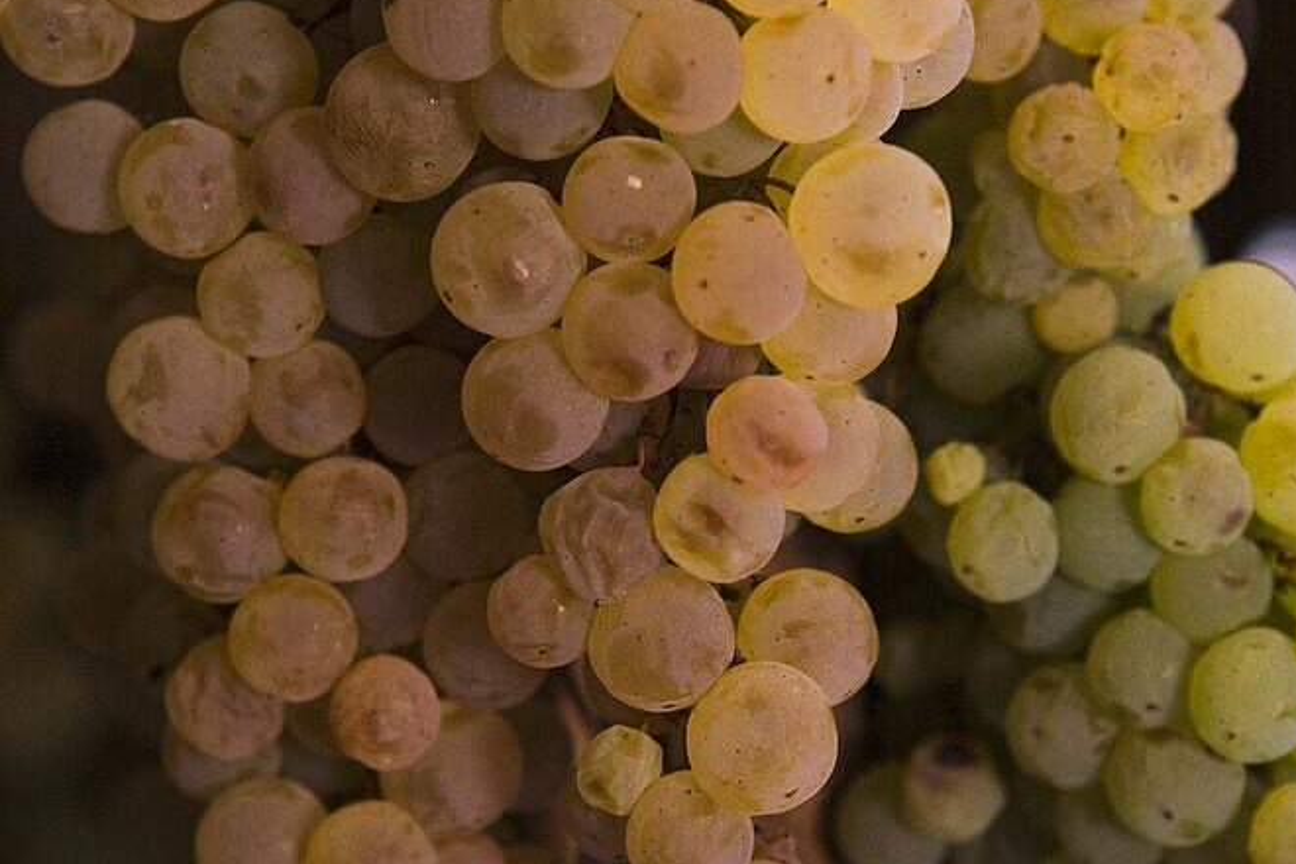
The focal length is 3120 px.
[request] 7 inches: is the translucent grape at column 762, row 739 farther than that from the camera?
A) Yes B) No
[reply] A)
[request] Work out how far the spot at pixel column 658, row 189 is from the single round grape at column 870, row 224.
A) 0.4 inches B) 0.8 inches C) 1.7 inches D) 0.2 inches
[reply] B)
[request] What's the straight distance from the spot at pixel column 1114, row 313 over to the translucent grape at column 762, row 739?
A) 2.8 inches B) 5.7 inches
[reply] A)
